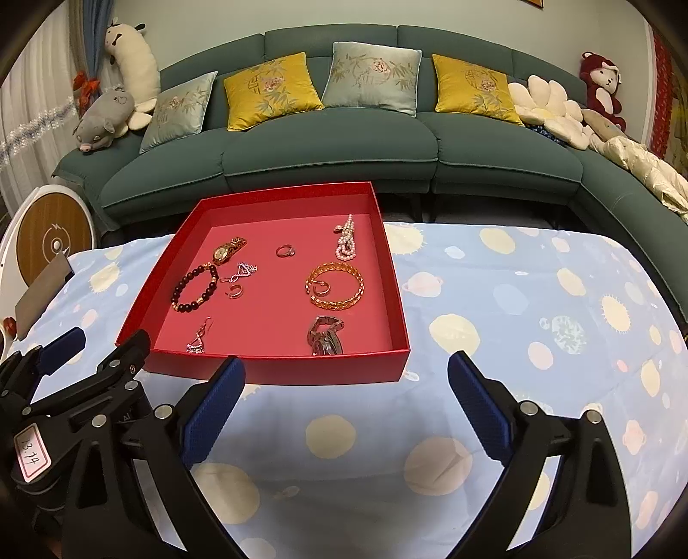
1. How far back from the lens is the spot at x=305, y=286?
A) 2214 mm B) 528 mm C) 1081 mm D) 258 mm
D
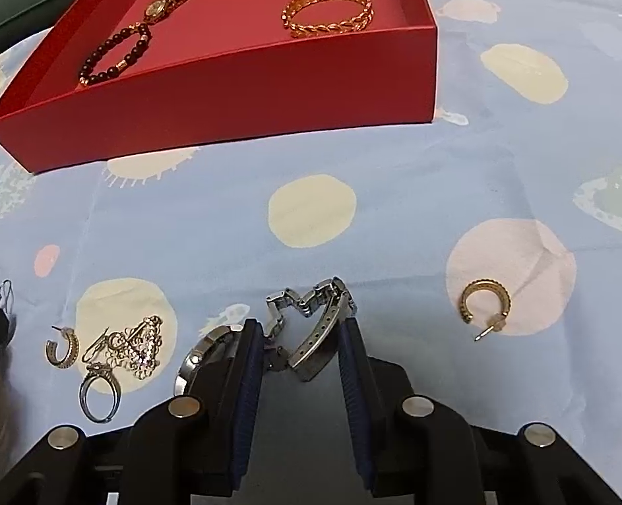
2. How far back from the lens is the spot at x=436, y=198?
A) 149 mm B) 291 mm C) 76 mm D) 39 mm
A
